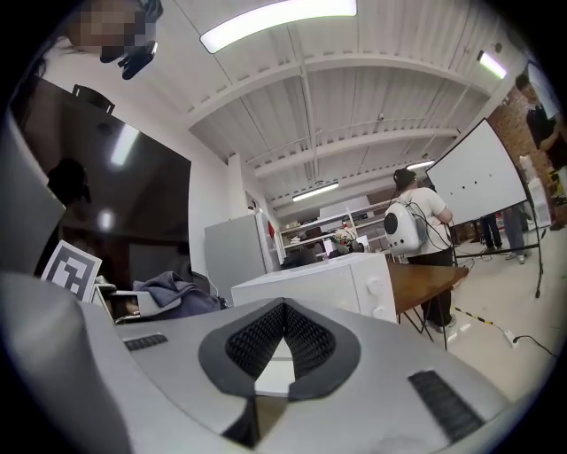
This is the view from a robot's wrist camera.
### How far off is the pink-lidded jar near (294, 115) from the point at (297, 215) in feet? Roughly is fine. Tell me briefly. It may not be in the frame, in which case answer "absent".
absent

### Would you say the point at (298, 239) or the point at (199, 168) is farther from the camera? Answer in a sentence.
Between the point at (298, 239) and the point at (199, 168), the more distant from the lens is the point at (298, 239).

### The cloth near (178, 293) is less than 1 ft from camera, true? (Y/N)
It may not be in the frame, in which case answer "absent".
Y

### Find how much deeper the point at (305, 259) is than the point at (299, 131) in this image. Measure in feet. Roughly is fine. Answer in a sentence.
Subtracting the depth of the point at (299, 131) from that of the point at (305, 259) gives 4 ft.

